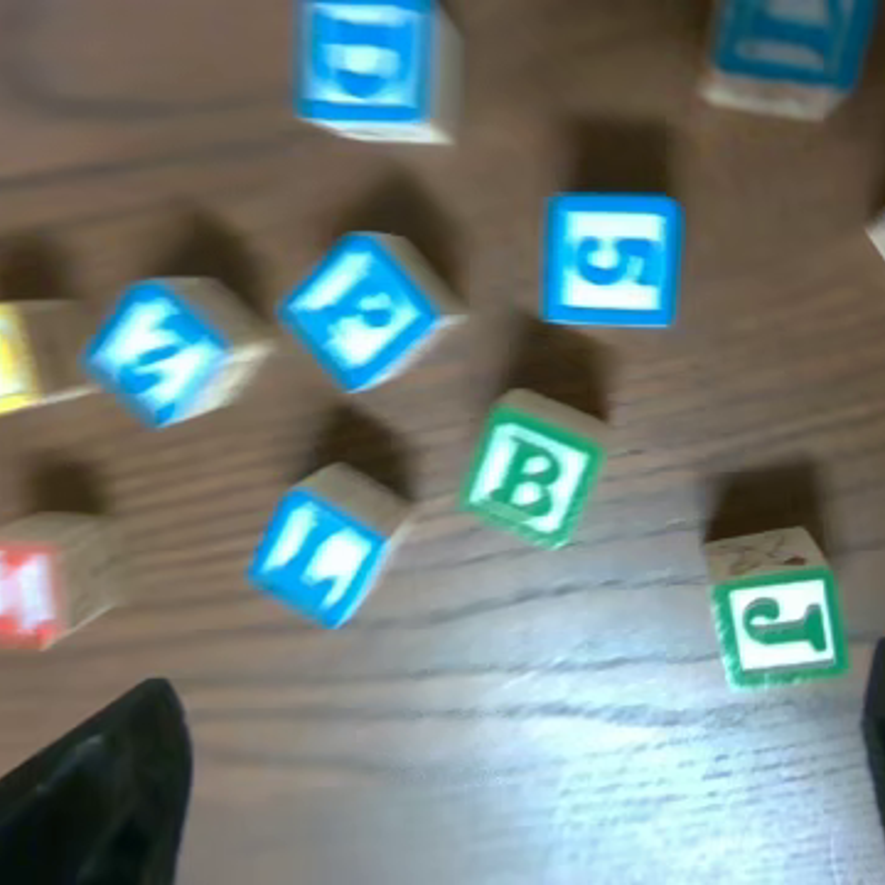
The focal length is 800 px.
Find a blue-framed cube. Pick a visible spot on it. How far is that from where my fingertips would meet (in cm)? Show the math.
Where the fingertips would meet: pixel (498, 731), depth ~ 9.5 cm
Blue-framed cube: pixel (374, 45), depth ~ 18.8 cm
Ahead = object depth - fingertip depth = 18.8 - 9.5 = 9.3 cm
Right of the fingertips ~ -3.0 cm
Down from the fingertips ~ -12.8 cm
Straight-line distance = sqrt(ahead**2 + right**2 + down**2) = sqrt(9.3**2 + (-3.0)**2 + (-12.8)**2) = 16.1 cm
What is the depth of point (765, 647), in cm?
20.1
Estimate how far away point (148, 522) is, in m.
0.26
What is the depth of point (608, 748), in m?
0.25
